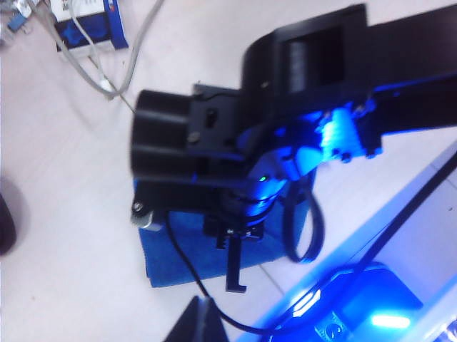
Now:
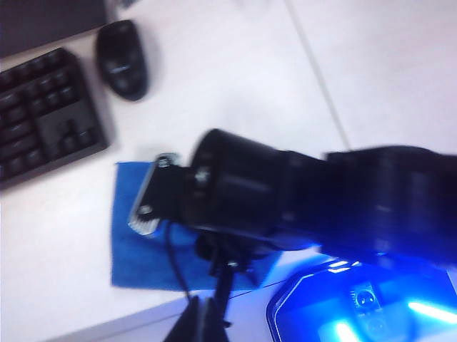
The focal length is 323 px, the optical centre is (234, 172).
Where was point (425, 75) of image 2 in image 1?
hidden
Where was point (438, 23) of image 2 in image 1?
hidden
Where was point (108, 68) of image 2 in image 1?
out of view
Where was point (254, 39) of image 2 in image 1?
[109, 154]
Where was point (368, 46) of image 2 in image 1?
hidden
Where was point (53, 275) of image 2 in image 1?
out of view
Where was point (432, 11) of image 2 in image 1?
hidden
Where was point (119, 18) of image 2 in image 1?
out of view
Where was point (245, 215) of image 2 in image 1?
moved
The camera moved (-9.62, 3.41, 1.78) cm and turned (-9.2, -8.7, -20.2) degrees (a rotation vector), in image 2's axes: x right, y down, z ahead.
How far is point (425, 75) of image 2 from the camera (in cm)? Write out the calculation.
In image 1: hidden, so can't triangulate
Depth ≈ 39.3 cm
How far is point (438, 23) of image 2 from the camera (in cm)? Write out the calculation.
In image 1: hidden, so can't triangulate
Depth ≈ 40.2 cm
